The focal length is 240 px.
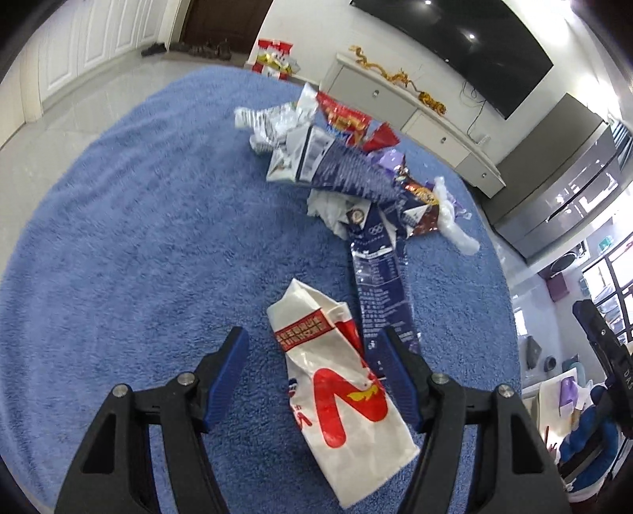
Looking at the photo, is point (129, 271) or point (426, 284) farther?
point (426, 284)

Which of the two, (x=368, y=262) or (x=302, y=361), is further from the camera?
(x=368, y=262)

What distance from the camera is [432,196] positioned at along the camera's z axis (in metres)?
0.270

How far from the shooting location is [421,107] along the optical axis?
4.223ft

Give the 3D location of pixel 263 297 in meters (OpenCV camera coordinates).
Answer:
(-0.033, 0.021, 0.158)

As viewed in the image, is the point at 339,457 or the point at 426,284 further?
the point at 426,284

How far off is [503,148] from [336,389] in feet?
8.625

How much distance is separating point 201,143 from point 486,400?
284 mm

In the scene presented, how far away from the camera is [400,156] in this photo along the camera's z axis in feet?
0.700

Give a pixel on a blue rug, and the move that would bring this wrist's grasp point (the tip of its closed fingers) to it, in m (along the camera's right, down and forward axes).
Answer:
(139, 245), offset (-0.120, -0.049, 0.006)

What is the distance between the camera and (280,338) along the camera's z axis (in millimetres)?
125

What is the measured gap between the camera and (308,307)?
120 mm

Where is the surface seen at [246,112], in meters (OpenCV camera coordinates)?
(-0.061, -0.141, 0.185)

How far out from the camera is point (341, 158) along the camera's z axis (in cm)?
16.3

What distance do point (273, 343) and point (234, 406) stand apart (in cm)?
4.7

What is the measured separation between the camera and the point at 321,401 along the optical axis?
11.6 centimetres

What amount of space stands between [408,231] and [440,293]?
90 millimetres

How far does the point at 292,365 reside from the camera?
0.126 meters

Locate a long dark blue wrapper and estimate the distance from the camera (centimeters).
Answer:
[379,284], 16.4 centimeters
